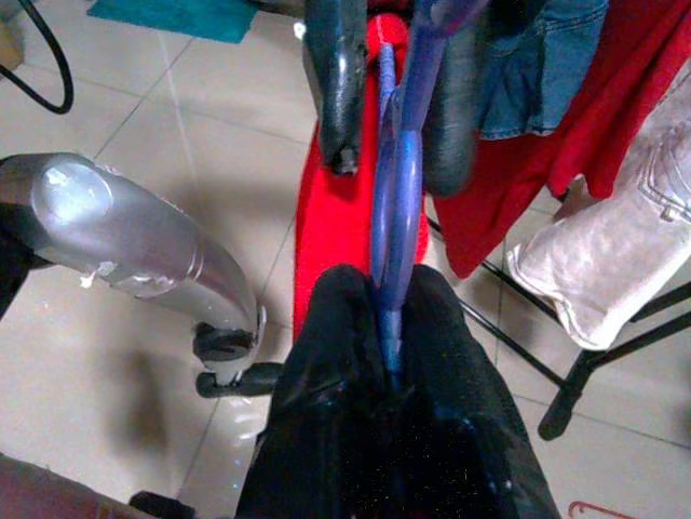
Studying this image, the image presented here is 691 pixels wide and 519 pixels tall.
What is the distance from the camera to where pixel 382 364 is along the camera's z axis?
70 millimetres

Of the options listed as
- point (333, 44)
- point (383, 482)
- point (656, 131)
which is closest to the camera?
point (383, 482)

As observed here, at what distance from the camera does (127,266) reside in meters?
0.388

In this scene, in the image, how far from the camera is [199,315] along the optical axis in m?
0.517

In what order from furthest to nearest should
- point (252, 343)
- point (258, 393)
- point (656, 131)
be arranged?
point (258, 393)
point (252, 343)
point (656, 131)

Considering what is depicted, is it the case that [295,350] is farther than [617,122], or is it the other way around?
[617,122]

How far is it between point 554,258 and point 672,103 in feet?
0.769

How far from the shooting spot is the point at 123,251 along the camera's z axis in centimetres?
37.4

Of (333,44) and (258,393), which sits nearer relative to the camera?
(333,44)

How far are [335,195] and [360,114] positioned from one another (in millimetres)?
30

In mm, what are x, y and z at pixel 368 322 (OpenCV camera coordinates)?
(4, 11, 72)

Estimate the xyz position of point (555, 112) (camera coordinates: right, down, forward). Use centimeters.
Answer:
(25.1, -16.8, 51.9)

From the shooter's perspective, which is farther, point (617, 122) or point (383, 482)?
point (617, 122)

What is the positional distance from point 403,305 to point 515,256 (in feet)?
2.150

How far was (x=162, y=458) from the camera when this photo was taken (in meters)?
0.774

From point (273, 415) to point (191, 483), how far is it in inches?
32.73

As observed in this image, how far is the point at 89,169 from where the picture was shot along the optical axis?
0.355 meters

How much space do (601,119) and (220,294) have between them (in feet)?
1.633

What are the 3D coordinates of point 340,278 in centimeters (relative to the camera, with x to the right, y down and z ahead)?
(-0.1, 0.4, 7.8)

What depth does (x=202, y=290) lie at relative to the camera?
471 millimetres

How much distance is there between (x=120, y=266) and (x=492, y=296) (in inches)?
34.05

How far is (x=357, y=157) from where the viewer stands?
106mm

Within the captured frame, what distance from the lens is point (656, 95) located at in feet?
1.544
